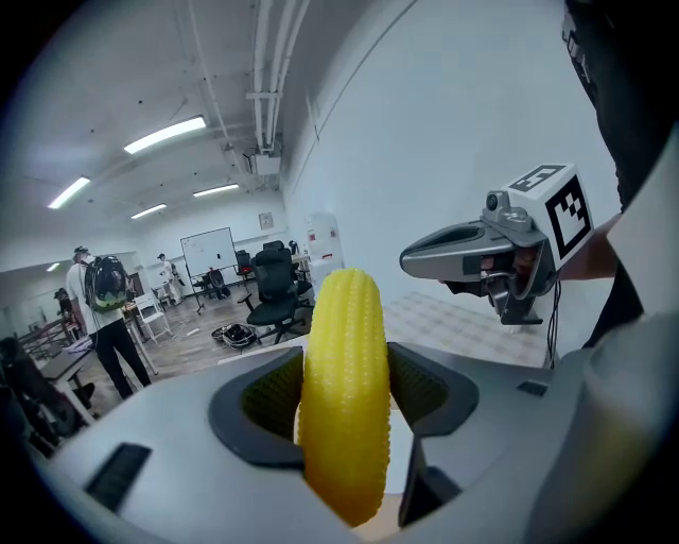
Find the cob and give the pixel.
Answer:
[345,395]

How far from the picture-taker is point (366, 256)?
1.14 m

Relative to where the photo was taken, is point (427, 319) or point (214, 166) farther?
point (214, 166)

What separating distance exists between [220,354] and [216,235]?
2717mm

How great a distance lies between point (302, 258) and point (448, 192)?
2.78m

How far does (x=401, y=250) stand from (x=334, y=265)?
2.711 ft

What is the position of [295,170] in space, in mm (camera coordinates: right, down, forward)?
(-782, -1757, 2516)

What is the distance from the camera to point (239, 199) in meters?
4.39

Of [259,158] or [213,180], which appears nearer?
[259,158]

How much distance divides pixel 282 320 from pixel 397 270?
1.17m

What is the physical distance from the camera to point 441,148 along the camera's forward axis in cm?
44.4

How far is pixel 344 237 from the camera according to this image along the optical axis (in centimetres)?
141.4

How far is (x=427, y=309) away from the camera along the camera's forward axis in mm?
567

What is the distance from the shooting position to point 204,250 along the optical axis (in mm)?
2956

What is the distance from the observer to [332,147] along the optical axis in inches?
46.01

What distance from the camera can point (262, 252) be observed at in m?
1.76

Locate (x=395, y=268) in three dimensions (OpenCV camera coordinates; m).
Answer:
(0.316, -0.006, 0.875)

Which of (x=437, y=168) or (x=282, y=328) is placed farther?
(x=282, y=328)
